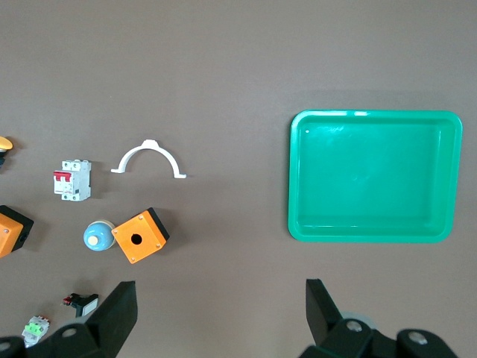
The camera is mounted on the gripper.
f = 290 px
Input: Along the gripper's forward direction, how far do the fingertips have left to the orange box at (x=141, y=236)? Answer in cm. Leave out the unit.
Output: 38.1
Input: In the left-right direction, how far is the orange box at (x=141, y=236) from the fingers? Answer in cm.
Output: left by 17.4
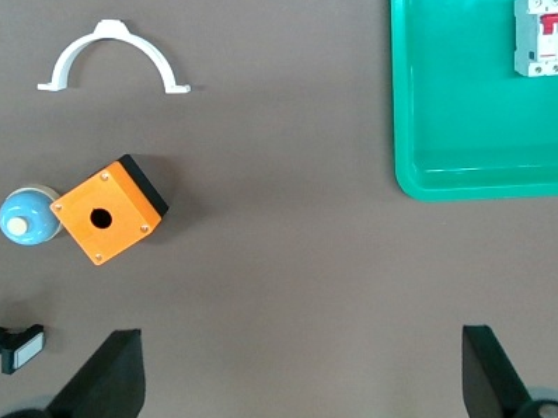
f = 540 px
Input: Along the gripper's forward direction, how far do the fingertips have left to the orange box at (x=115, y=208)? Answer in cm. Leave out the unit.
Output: 36.5
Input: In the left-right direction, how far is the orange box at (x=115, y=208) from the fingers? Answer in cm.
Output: left by 20.4
